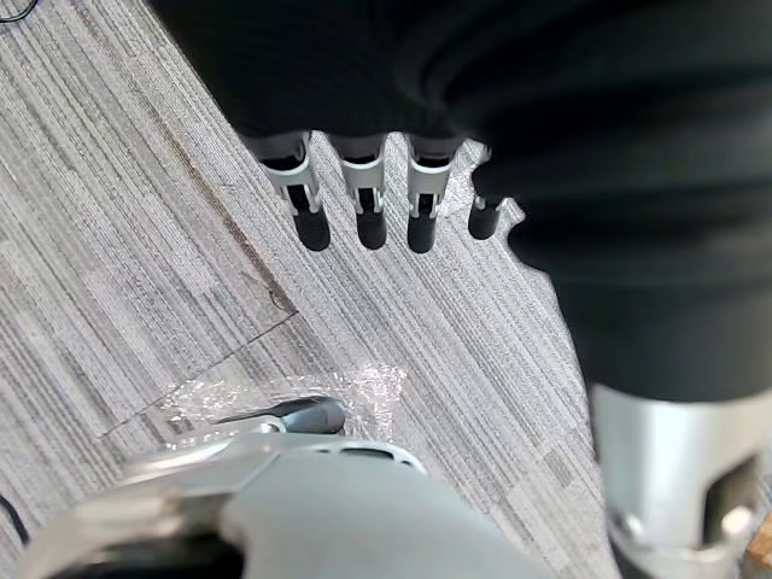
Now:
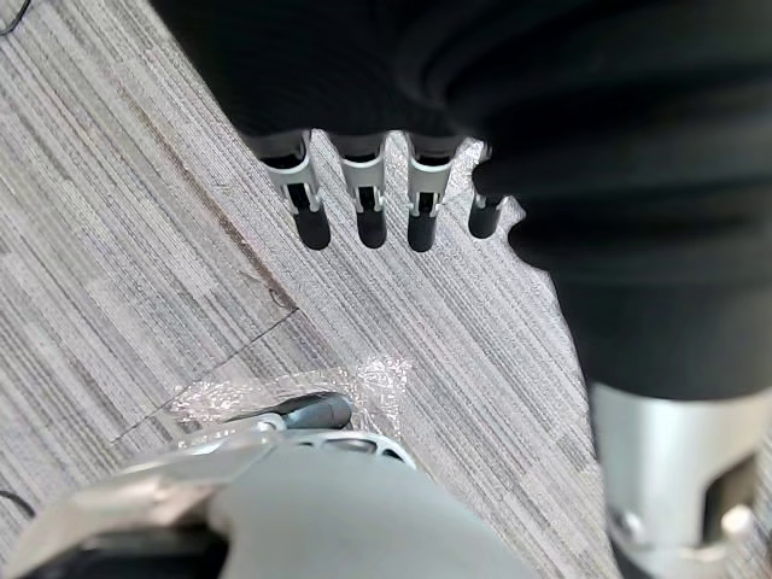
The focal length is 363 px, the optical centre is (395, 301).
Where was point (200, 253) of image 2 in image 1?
[202, 251]
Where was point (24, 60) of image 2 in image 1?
[35, 48]
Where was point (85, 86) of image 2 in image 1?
[95, 78]
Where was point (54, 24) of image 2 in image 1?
[68, 15]
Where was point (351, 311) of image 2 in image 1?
[350, 318]
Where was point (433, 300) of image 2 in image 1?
[431, 311]
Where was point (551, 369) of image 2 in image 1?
[542, 385]
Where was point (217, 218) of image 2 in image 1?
[221, 218]
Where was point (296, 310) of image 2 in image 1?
[295, 313]
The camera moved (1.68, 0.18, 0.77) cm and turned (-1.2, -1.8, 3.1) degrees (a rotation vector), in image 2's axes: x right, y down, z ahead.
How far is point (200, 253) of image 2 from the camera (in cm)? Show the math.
Same point in image 1: (202, 251)
Lens distortion: small
Without the rotation = (202, 251) rotated by (1.2, 1.8, -3.1) degrees = (213, 254)
Parallax in x = 213 - 200 = 13 px
Pixels from centre = 213 - 395 = -182 px
Depth = (focal length * move right - pixels from centre * move ahead) / parallax = (363 * 1.68 - (-182) * 0.77) / 13 = (609.84 - (-140.14)) / 13 = 749.98 / 13 = 57.7 cm
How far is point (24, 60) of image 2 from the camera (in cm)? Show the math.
Same point in image 1: (35, 48)
Lens distortion: too large to triangulate
Depth ~ 57.2 cm
